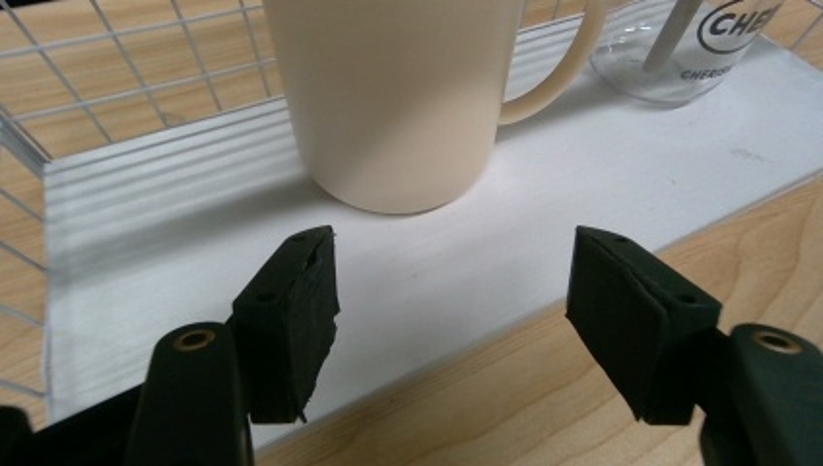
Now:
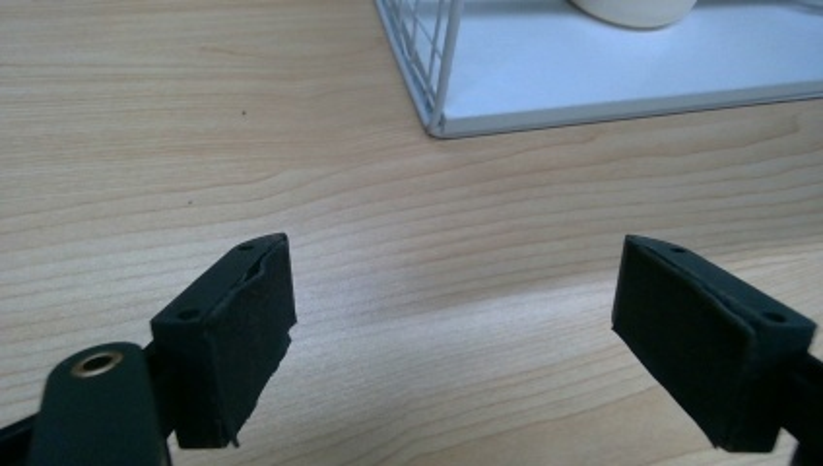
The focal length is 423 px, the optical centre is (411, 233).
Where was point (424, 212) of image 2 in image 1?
out of view
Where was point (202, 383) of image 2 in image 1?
on the gripper
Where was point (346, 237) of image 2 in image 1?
out of view
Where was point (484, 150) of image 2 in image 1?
out of view
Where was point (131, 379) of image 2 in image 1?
on the gripper
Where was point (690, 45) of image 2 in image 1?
[495, 220]
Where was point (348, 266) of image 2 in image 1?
out of view
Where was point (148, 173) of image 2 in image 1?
out of view
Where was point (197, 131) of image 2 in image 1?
out of view
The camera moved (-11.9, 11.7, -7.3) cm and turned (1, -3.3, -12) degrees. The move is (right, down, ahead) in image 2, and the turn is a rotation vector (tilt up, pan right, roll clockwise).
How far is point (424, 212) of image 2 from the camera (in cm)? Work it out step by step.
Same point in image 1: out of view, so can't triangulate
Depth: about 18.1 cm
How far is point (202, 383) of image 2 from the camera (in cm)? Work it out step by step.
Same point in image 1: it moves with the camera, so can't triangulate
Depth: about 6.6 cm
